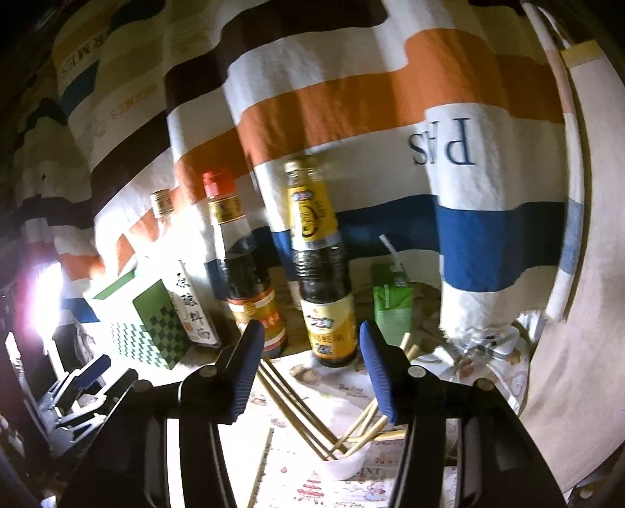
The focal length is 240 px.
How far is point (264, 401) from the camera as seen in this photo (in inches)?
12.74

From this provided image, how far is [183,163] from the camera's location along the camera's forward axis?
25.6 centimetres

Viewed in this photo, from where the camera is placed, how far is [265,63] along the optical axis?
179mm

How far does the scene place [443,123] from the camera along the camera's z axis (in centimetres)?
13.0

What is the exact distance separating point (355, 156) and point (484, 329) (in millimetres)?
211

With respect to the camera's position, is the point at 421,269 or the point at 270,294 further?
the point at 270,294

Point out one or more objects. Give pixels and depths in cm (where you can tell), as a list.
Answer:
- green checked open box (145, 324): 28.0 cm
- green juice carton (391, 301): 24.0 cm
- clear bottle (191, 309)
- striped cloth (352, 98): 20.0 cm
- red-capped dark bottle (242, 274): 28.3 cm
- yellow-labelled bottle (320, 274): 24.3 cm

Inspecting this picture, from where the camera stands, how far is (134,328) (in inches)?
11.38

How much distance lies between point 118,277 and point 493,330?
0.611m

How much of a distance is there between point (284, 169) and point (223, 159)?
0.326ft

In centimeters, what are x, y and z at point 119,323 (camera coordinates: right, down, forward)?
(-32.4, 10.1, 29.7)

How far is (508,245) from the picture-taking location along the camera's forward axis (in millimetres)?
139

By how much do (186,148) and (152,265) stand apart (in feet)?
0.920

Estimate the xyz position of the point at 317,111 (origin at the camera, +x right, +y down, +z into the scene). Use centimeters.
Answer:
(0.5, -15.3, 20.8)

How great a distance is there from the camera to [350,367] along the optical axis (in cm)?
28.3

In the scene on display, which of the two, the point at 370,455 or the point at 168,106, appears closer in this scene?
the point at 168,106

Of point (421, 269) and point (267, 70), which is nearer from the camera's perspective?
point (267, 70)

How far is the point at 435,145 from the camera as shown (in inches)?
5.86
